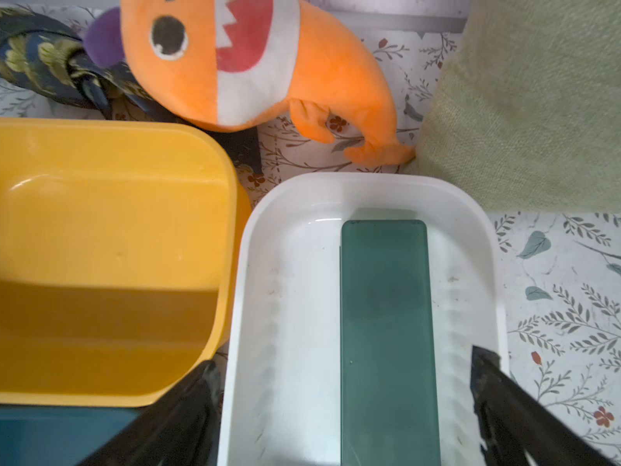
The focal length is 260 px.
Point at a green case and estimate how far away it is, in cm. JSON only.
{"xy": [388, 374], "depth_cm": 17.8}
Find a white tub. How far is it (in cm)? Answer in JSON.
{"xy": [282, 385], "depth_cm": 20.9}
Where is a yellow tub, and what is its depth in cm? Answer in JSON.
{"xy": [114, 206], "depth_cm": 23.4}
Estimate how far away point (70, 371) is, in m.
0.179
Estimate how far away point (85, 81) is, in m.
0.217
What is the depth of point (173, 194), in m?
0.236
